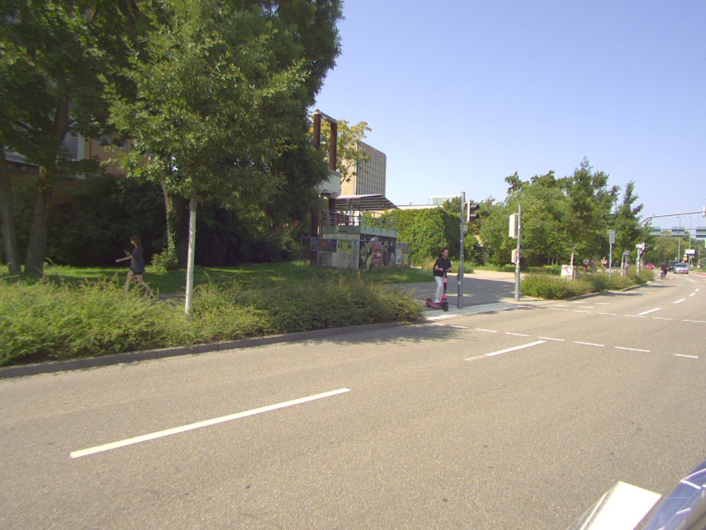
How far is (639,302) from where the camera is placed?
661 inches

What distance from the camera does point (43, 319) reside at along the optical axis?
611 cm

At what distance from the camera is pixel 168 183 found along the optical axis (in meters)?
7.74

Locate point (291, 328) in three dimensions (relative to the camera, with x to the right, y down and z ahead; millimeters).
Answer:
(-1194, 1183, 8658)

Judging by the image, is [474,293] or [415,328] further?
[474,293]

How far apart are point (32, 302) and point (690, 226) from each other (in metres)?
91.4

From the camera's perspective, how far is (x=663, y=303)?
16617 mm

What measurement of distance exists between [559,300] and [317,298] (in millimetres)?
11540

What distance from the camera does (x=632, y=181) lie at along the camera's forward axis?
30288 millimetres

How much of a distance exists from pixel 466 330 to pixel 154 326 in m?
6.22

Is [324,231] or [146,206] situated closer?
[146,206]

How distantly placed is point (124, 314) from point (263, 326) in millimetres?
2459

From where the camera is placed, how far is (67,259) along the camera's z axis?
20.8 meters

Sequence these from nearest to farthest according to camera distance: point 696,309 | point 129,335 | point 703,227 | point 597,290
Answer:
1. point 129,335
2. point 696,309
3. point 597,290
4. point 703,227

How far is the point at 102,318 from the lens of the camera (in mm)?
6548

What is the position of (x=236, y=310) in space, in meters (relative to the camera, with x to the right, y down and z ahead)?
(-2.16, 0.80, 8.22)

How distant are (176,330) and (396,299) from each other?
542 centimetres

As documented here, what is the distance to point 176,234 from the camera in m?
19.3

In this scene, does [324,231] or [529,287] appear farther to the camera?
[324,231]

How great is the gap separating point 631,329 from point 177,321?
9.60m

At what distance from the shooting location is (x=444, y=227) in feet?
149

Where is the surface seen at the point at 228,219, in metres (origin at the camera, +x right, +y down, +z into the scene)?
(-7.16, -2.50, 25.21)

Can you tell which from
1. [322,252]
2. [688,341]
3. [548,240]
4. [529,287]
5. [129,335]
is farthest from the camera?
[548,240]
